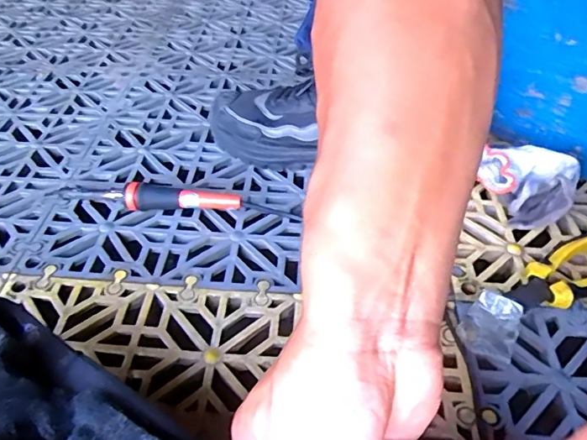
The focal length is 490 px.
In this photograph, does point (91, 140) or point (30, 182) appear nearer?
point (30, 182)

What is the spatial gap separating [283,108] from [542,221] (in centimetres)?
28.2

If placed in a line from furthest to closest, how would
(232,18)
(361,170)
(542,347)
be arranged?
1. (232,18)
2. (542,347)
3. (361,170)

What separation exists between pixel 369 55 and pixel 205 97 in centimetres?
48.2

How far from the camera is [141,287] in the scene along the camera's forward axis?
1.418ft

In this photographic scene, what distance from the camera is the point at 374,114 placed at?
22.5 cm

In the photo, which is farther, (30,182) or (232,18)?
(232,18)

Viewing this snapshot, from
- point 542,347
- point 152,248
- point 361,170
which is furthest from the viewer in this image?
point 152,248

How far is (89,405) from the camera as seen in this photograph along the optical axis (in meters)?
0.262

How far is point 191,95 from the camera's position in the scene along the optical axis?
0.680m

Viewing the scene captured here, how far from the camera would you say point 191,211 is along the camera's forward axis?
1.648 ft

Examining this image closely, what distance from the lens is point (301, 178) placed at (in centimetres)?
55.3

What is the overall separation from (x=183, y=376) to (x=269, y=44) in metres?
0.592

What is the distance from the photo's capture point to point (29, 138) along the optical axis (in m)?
0.593

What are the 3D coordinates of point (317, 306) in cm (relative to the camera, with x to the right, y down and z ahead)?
(1.0, 3.6, 20.6)

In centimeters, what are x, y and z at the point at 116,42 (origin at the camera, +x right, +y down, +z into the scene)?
(-29.6, -29.7, 80.2)

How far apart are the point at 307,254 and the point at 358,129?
2.47 inches

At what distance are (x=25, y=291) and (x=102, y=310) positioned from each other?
0.243 feet

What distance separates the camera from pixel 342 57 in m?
0.239

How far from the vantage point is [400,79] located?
22.6 cm

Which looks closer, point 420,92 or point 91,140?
point 420,92

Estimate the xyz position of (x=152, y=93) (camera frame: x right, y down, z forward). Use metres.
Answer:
(-0.199, -0.178, 0.679)

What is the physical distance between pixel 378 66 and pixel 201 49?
24.60 inches
